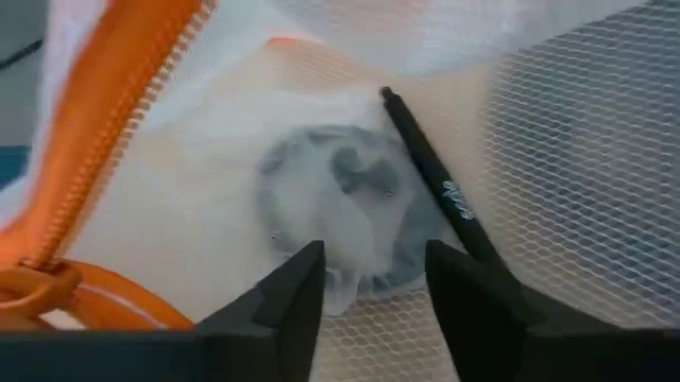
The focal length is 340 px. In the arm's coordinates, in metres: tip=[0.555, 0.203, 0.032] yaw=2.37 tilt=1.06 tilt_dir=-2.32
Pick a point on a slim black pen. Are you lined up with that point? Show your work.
Slim black pen: at (447, 194)
Spot straight below the gripper: (372, 280)
Error right in the picture ≈ 0.032 m
Error up in the picture ≈ 0.033 m
Picture right, in the arm's axes = (cos(yaw), sin(yaw)) = (cos(2.37), sin(2.37)) = (-0.717, 0.697)
Picture up, in the arm's axes = (-sin(yaw), cos(yaw)) = (-0.697, -0.717)
Move = error right · picture right + error up · picture up = 0.032 · (-0.717, 0.697) + 0.033 · (-0.697, -0.717) = (-0.046, -0.001) m
Target = tip + move = (0.555, 0.203) + (-0.046, -0.001) = (0.509, 0.202) m
Distance to move = √((-0.046)² + (-0.001)²) = 0.046 m
Lined up (within 0.02 m)? 0.046 ≥ 0.02, so no
